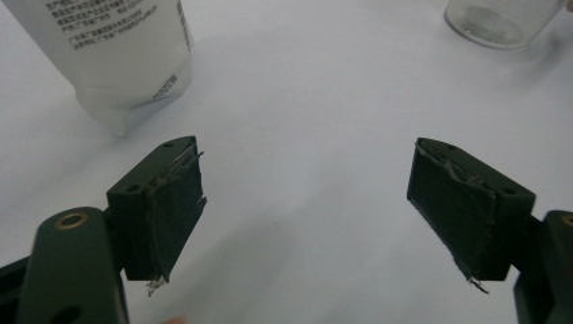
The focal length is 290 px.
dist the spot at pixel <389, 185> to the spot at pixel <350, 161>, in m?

0.025 m

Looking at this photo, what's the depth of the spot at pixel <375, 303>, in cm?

12.8 cm

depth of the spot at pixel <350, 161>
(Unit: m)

0.169 m

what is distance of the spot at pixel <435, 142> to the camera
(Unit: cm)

9.7 cm

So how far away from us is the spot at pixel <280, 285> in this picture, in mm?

127 mm

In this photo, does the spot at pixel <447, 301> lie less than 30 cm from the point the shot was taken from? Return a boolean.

true

